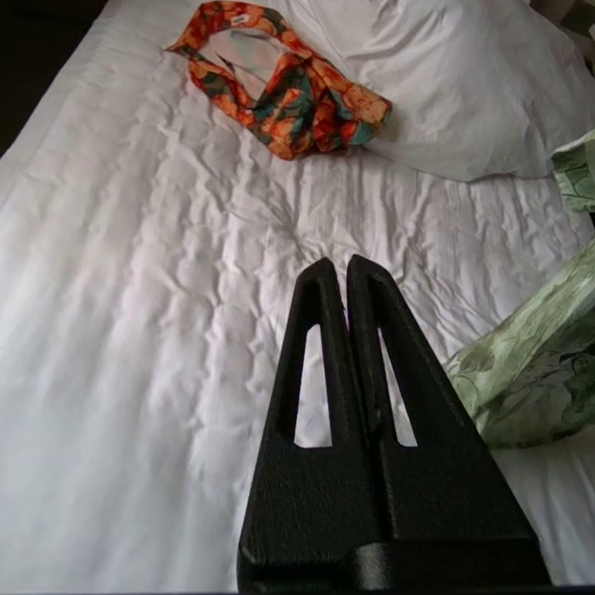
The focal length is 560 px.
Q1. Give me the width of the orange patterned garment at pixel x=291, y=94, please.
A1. about 199mm

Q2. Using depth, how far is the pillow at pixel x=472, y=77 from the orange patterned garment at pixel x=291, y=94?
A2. about 366mm

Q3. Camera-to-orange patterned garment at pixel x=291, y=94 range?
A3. about 1026mm

